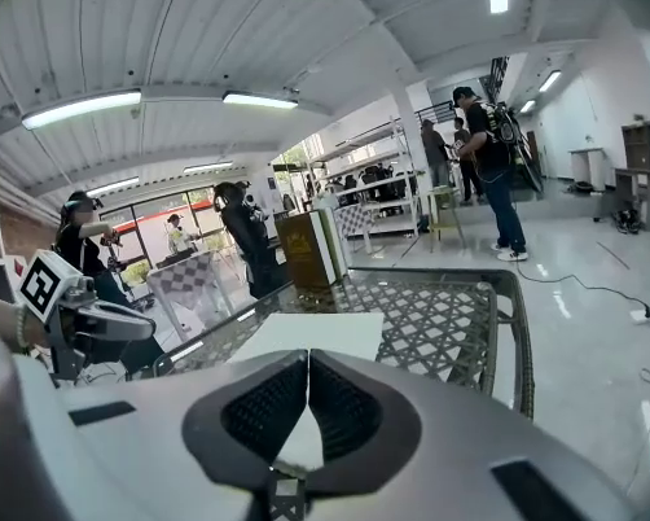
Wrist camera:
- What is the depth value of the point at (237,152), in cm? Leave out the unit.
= 395.9
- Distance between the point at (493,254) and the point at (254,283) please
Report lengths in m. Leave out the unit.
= 2.384
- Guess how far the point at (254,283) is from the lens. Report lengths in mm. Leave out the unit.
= 1250
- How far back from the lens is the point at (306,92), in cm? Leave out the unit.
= 267.8
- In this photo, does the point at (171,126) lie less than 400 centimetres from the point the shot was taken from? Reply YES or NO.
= YES
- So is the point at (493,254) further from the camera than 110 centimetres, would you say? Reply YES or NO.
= YES
